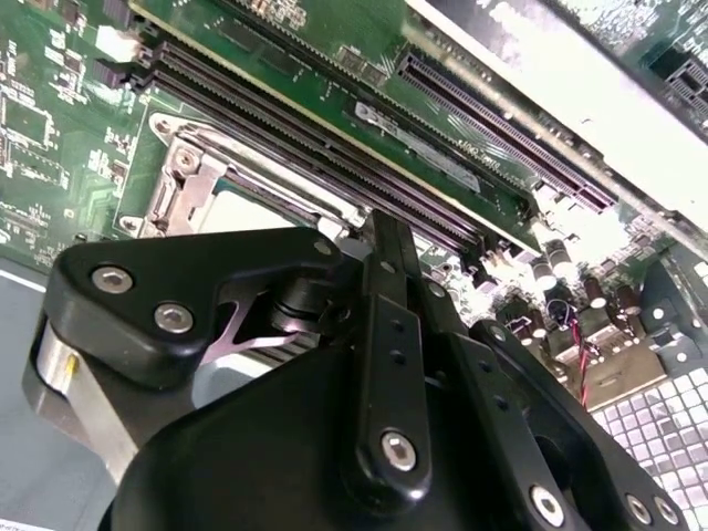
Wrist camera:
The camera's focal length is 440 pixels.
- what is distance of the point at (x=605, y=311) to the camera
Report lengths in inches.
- Close to 7.4 in.
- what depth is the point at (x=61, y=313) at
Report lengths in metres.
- Depth: 0.069 m.
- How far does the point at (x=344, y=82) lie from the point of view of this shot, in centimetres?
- It's about 13.5 cm away.
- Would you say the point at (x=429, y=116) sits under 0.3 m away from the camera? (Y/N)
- Y
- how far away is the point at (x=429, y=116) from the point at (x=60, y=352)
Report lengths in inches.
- It's about 4.8 in.
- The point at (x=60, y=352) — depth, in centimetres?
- The depth is 7.2 cm.
